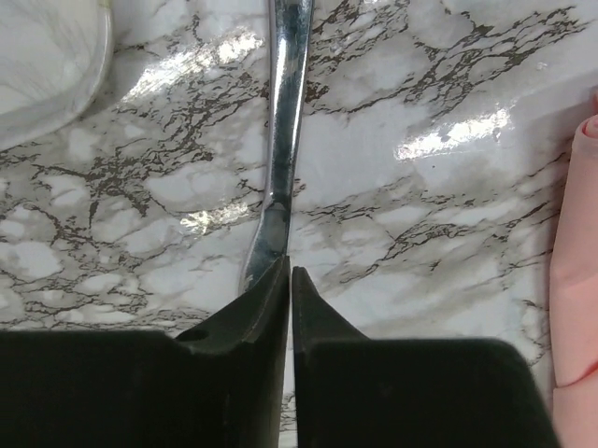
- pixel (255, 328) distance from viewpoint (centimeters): 8.7
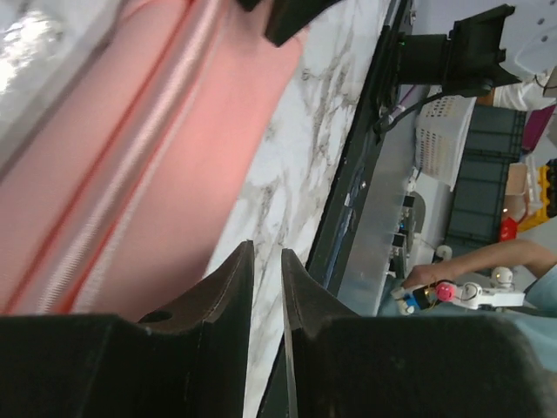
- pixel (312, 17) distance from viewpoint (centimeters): 14.4
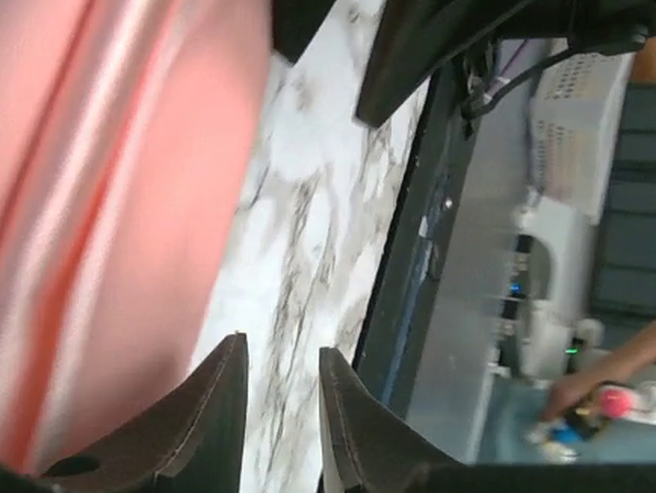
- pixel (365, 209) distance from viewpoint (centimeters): 32.4
